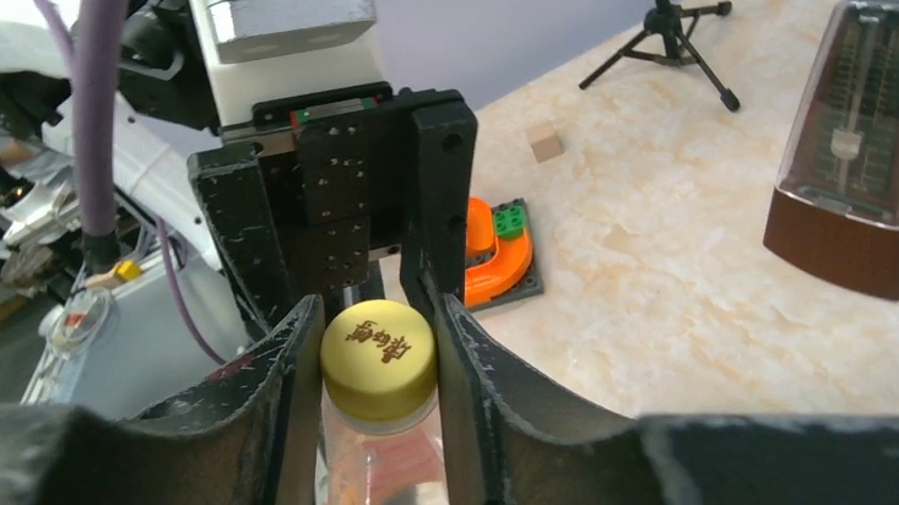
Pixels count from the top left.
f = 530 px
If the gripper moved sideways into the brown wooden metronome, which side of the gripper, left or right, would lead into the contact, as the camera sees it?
right
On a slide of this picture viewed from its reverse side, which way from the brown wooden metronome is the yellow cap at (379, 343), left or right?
right
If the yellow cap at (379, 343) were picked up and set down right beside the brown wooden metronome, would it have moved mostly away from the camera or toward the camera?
away from the camera
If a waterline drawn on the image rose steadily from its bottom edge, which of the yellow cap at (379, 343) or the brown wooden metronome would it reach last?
the brown wooden metronome
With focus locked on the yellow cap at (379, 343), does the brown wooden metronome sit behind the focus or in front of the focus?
behind the focus
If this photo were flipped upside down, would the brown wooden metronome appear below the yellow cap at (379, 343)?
yes
